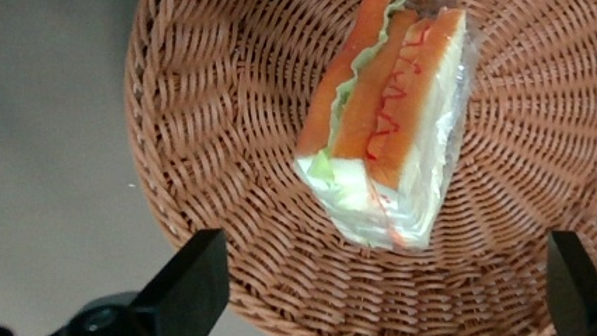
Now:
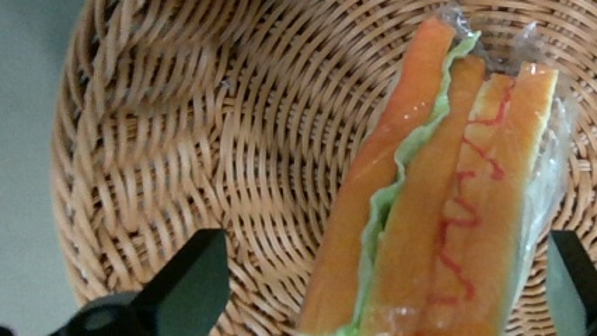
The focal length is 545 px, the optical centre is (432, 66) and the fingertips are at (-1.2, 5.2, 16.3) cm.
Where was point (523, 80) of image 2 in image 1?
[439, 18]
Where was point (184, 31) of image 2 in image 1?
[206, 11]
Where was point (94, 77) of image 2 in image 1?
[151, 44]
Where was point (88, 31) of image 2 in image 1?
[145, 13]
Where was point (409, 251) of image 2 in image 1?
[361, 112]
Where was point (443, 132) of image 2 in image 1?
[384, 51]
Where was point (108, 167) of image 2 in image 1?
[163, 110]
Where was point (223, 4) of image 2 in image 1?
out of view
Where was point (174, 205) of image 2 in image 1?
[209, 141]
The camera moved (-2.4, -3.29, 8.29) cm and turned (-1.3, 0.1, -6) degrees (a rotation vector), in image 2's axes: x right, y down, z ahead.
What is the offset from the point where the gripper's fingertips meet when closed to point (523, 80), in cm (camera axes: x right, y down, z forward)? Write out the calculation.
Match in image 1: (439, 18)
Lens distortion: small
Without the rotation = (439, 18) rotated by (1.3, -0.1, 6) degrees = (444, 6)
Parallax in x = 444 − 523 = -79 px
Pixels from centre = 444 − 432 = 12 px
Depth = (focal length × move right − pixels from centre × move ahead) / parallax = (545 × (-2.4) − 12 × 8.29) / (-79) = (-1308 − 99.48) / (-79) = -1407.48 / (-79) = 17.8 cm
Right of the camera = (x − centre x) × depth / focal length = (523 − 432) × 17.8 / 545 = 3.0 cm
Down from the camera = (y − centre y) × depth / focal length = (80 − 66) × 17.8 / 545 = 0.5 cm
From the fingertips = (right, down, depth) − fingertips = (3.0, 0.5, 17.8) − (-1.2, 5.2, 16.3) = (4.2, -4.7, 1.5) cm
Between the fingers? no
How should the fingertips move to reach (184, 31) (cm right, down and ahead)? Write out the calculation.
Match in image 1: (206, 11)
Lens distortion: small
Without the rotation = (206, 11) rotated by (1.3, -0.1, 6) degrees = (212, -25)
Parallax in y = -25 − 31 = -56 px
Pixels from centre = -25 − 66 = -91 px
Depth = (focal length × move down − pixels from centre × move ahead) / parallax = (545 × (-3.29) − (-91) × 8.29) / (-56) = (-1793.05 − (-754.39)) / (-56) = -1038.66 / (-56) = 18.5 cm
Right of the camera = (x − centre x) × depth / focal length = (184 − 432) × 18.5 / 545 = -8.4 cm
Down from the camera = (y − centre y) × depth / focal length = (31 − 66) × 18.5 / 545 = -1.2 cm
From the fingertips = (right, down, depth) − fingertips = (-8.4, -1.2, 18.5) − (-1.2, 5.2, 16.3) = (-7.2, -6.4, 2.2) cm
Between the fingers? no
